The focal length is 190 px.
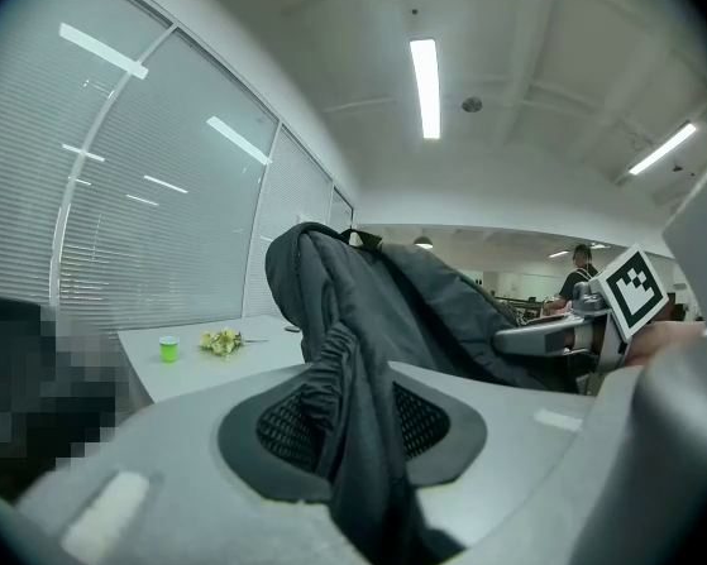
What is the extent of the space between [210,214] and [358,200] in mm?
2654

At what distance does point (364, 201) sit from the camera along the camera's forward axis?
10.519 ft

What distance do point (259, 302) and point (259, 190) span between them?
0.872 m

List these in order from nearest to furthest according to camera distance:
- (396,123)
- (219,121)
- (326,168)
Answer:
1. (219,121)
2. (326,168)
3. (396,123)

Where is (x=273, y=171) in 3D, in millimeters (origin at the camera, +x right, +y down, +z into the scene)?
(-642, -901, 1327)

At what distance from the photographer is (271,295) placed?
5.009 feet

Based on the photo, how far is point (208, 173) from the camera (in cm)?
83.6

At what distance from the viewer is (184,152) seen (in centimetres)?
66.2

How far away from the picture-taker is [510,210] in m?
2.507

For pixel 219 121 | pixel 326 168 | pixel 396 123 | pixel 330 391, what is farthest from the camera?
pixel 396 123

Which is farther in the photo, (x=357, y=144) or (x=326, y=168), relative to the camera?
(x=357, y=144)

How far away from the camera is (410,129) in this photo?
239.1cm

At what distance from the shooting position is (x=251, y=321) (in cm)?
118.8

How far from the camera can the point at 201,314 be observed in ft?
3.148

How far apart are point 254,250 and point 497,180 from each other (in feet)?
12.214

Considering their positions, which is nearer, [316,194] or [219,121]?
[219,121]

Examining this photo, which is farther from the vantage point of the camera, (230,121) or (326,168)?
(326,168)

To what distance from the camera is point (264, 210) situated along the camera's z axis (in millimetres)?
1327

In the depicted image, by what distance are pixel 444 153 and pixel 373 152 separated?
51.30 inches

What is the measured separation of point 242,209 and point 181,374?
107.5 cm

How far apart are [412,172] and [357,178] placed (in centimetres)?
99.2

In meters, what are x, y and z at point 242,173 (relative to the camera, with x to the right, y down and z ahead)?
(-0.753, -0.736, 1.061)

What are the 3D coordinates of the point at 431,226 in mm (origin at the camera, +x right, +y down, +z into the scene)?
(1293, -902, 2946)
